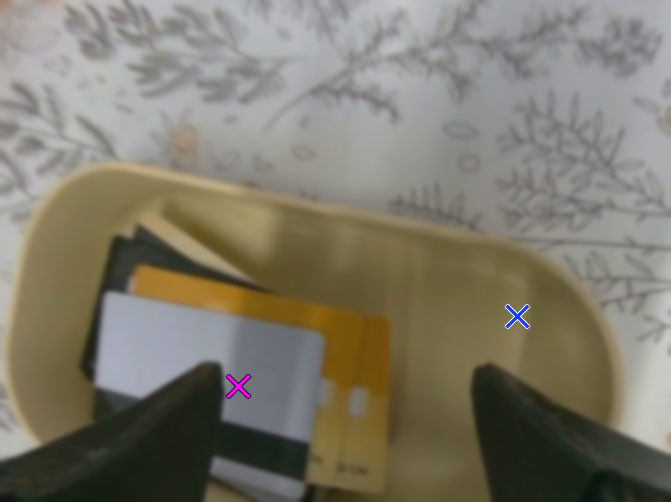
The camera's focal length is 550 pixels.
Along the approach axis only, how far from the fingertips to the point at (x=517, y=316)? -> Approximately 2.6 centimetres
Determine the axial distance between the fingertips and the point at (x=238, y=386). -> Approximately 1.3 centimetres
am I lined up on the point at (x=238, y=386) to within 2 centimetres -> No
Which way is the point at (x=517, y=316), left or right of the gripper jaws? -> Right
